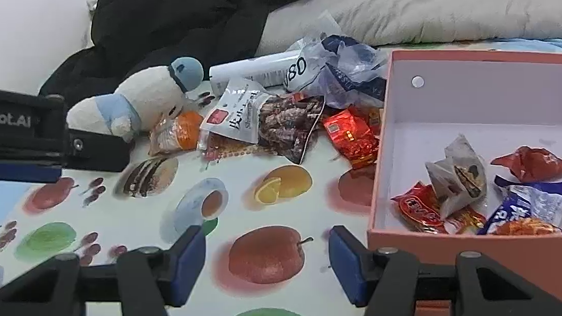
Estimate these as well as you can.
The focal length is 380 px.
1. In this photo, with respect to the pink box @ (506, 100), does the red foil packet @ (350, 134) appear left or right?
left
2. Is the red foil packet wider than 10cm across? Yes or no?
no
